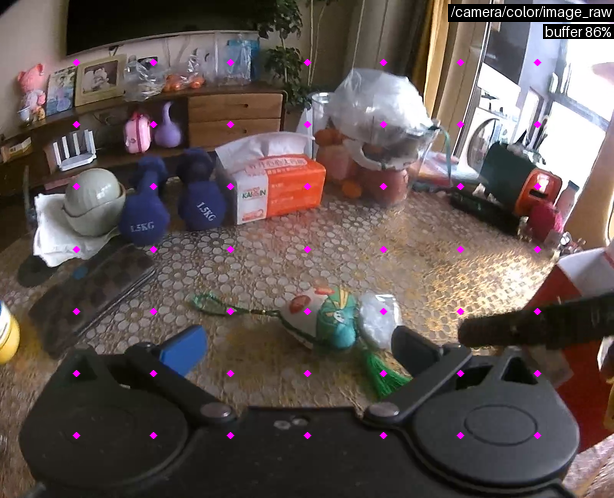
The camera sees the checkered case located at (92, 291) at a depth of 22 centimetres.
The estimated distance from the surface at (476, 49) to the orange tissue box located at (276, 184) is 157 centimetres.
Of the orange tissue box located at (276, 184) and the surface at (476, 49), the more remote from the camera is the surface at (476, 49).
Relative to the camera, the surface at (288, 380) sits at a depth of 22 centimetres.
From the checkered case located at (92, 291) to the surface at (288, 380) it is 20 centimetres.
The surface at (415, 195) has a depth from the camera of 50 centimetres.
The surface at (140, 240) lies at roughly 30 centimetres from the camera.
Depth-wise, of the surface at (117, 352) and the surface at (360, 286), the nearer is the surface at (117, 352).
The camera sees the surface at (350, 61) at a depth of 134 centimetres.
